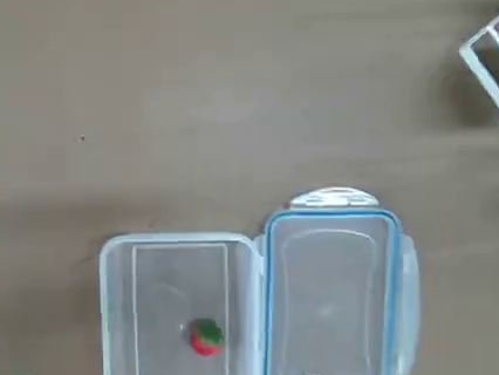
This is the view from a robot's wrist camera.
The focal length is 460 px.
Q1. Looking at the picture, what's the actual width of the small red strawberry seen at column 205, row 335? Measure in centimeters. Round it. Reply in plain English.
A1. Around 3 cm, I'd say.

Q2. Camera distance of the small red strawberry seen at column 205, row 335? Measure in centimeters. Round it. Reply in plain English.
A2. Somewhere near 43 cm.

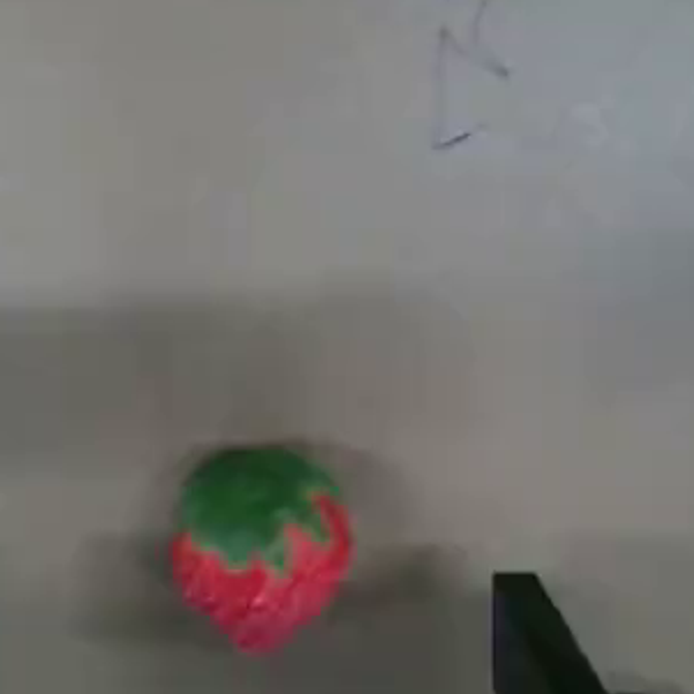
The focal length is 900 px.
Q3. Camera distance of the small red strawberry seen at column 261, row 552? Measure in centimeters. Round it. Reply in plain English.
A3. Somewhere near 15 cm.

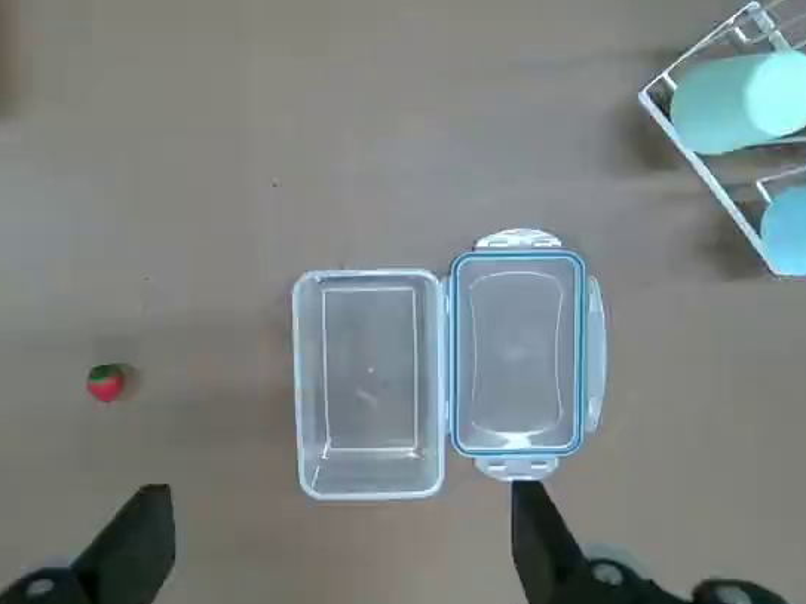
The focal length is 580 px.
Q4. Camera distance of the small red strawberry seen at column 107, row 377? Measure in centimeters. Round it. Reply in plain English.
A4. Somewhere near 55 cm.

